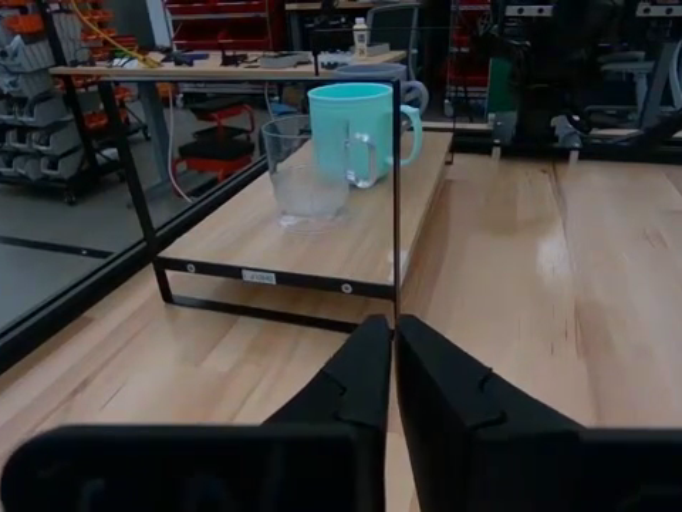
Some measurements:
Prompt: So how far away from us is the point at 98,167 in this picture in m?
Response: 2.82 m

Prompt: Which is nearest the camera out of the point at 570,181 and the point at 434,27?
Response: the point at 570,181

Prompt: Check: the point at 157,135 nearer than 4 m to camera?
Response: yes

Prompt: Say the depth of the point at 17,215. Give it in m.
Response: 2.55 m

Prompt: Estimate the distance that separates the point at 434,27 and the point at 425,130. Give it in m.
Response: 2.62 m

